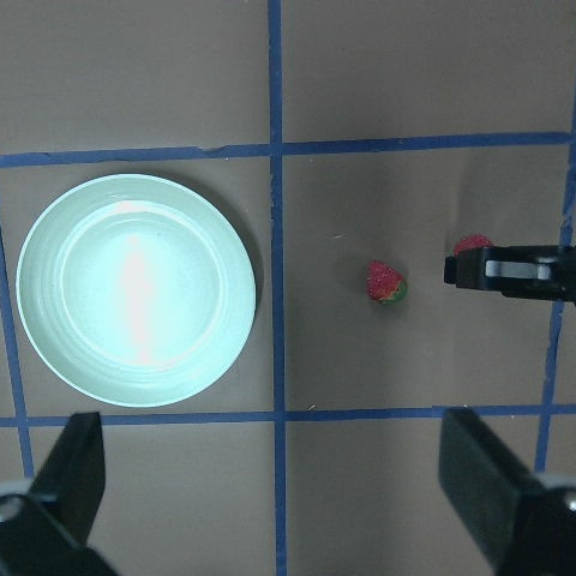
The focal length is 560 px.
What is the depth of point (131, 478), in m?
0.532
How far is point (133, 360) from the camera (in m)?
0.493
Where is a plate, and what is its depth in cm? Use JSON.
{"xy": [137, 282], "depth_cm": 47.6}
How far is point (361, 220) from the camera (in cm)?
46.6
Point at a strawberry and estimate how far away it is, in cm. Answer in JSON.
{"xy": [387, 287], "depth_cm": 45.0}
